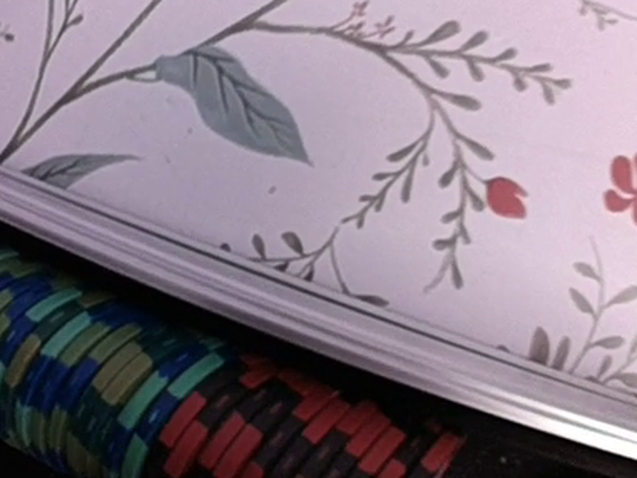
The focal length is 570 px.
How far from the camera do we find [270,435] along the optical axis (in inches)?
3.42

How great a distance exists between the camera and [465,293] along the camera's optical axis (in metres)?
0.120

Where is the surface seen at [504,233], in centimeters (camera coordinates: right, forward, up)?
(4.0, 11.7, 0.1)

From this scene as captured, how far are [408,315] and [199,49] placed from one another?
0.074 meters

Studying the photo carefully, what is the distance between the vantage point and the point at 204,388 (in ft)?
0.293

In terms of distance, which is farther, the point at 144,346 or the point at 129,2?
the point at 129,2

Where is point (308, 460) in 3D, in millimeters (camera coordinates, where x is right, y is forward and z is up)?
(-1, 86, -35)

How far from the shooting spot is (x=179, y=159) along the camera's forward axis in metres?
0.122

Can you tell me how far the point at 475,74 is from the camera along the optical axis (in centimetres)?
11.3

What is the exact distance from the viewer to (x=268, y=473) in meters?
0.085

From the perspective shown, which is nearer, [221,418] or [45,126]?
[221,418]

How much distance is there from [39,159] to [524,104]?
0.368 feet

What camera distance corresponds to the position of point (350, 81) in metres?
0.116

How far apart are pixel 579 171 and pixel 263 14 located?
0.249ft

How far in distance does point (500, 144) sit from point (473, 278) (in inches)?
1.14

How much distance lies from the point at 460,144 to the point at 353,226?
28 mm

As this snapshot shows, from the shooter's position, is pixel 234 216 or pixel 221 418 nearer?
pixel 221 418

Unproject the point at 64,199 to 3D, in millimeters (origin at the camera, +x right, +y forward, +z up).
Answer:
(-60, 126, 9)

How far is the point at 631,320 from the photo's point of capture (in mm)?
117

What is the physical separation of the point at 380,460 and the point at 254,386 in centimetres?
2.4

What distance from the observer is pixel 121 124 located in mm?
122
